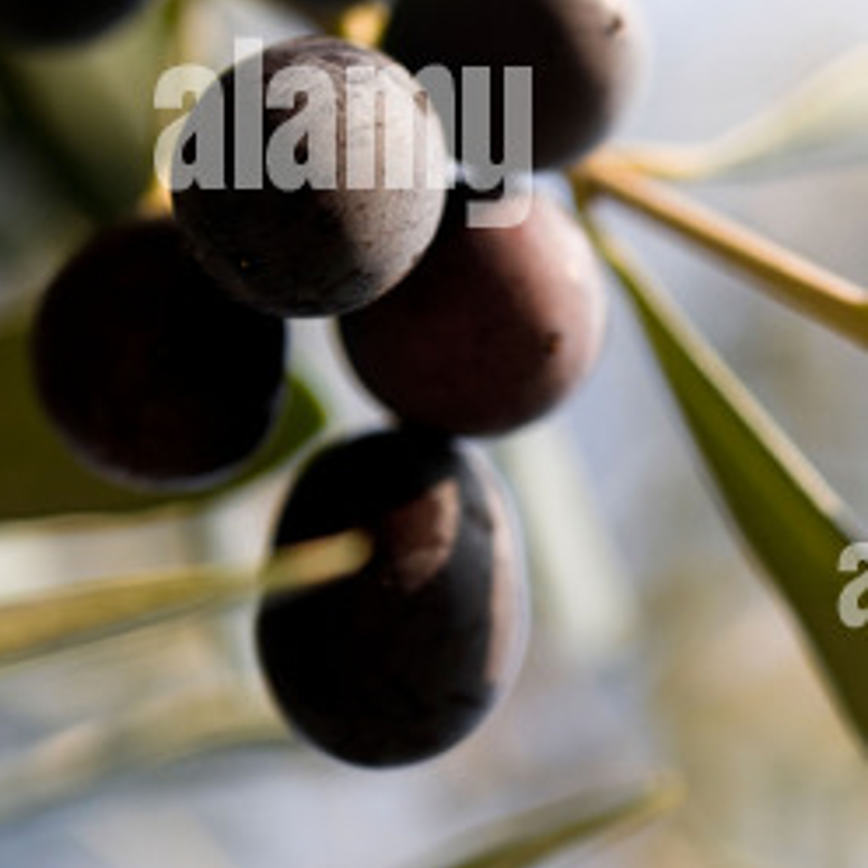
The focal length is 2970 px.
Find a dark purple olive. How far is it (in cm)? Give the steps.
Location: (397, 603)
Opposite edges: (369, 768), (428, 435)
Size in the image = sqrt((428 - 369)^2 + (768 - 435)^2) = 338 px
Real size: about 1.9 cm
Distance from the camera = focal length * real size / size in the image = 2970 * 1.9 / 338 = 16.7 cm
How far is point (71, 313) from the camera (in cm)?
17.2
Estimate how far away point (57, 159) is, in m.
0.231
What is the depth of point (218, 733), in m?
0.217
